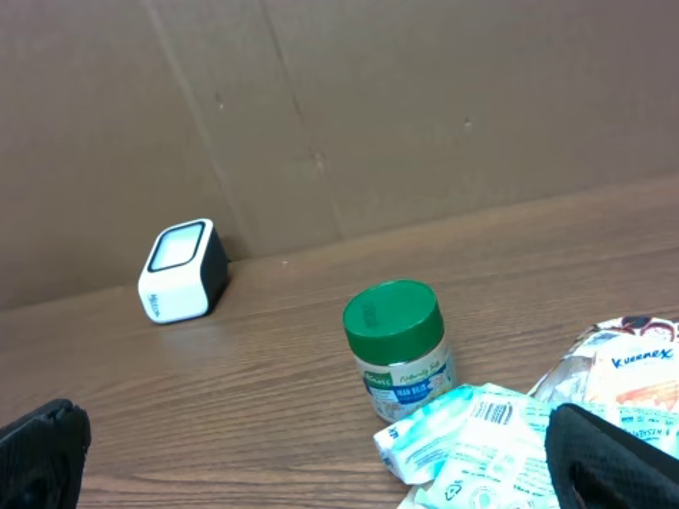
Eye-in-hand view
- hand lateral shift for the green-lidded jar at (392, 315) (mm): right: 41
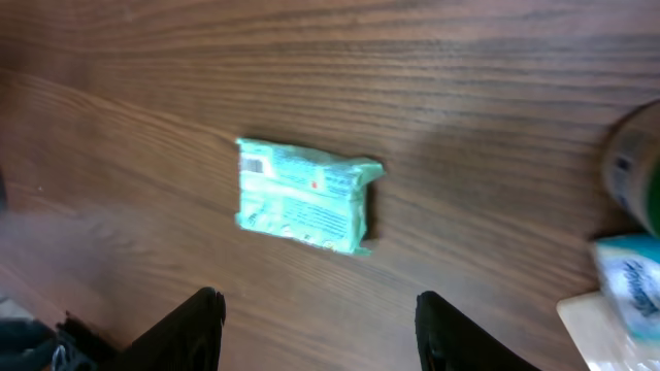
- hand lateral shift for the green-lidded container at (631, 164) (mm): right: 140
